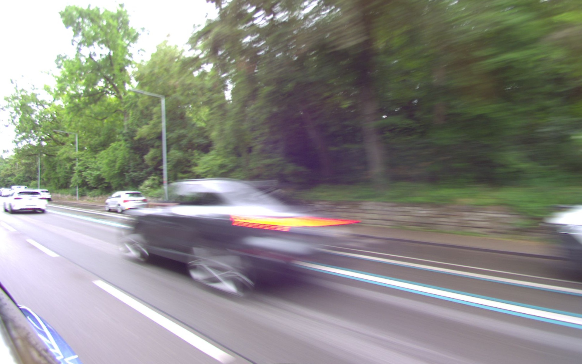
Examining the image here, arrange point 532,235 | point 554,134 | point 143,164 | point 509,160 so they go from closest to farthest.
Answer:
point 532,235, point 509,160, point 554,134, point 143,164

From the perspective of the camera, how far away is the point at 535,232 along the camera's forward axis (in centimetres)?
867

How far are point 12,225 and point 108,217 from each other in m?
4.38

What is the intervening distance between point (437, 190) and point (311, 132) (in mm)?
10827

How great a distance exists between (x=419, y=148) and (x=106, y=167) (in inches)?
1082

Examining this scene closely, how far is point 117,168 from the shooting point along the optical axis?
1091 inches

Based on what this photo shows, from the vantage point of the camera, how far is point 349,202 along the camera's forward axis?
3.70 metres

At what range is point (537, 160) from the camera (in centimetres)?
1045

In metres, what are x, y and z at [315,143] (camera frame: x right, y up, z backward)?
(1.79, 2.23, -18.44)

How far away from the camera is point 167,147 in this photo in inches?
978

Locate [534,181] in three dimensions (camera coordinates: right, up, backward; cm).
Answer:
(858, -3, -1048)

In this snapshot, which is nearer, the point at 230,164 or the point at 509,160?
the point at 509,160

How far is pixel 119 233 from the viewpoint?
10340mm

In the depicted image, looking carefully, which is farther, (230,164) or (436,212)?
(230,164)

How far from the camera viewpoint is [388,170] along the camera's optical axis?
1237cm

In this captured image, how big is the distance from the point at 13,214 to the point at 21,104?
32904 mm

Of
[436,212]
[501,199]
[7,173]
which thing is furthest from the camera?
[7,173]

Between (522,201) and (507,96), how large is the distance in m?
3.30

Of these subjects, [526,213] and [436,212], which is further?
[436,212]

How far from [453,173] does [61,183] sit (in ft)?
176

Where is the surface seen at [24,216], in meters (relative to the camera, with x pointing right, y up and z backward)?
(-14.47, -1.91, -16.72)

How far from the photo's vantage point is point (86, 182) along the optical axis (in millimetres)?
36782

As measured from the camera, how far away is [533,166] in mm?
11142
